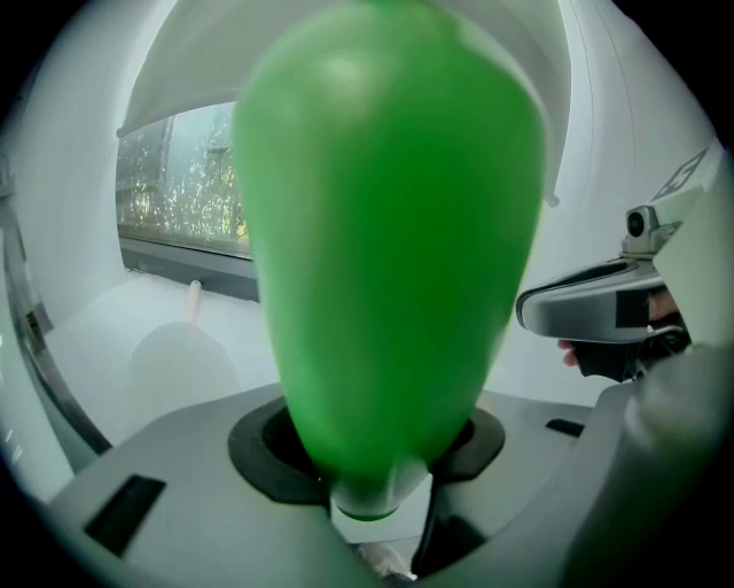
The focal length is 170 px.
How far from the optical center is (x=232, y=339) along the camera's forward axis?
0.699 ft

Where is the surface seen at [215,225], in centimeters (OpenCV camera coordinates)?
(-42.8, -19.2, 37.5)

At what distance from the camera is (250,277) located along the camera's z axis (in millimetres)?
279

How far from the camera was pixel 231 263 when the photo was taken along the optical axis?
0.984ft

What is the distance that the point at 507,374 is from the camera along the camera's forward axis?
262mm

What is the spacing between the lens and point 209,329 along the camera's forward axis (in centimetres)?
21.1

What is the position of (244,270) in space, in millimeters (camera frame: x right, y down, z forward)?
(-237, -45, 293)

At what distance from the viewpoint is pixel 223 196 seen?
34.8 centimetres

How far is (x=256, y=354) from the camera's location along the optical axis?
20.8 cm

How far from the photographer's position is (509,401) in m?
0.213

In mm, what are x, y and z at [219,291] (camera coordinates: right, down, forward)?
(-286, -5, 276)

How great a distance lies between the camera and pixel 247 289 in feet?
0.924
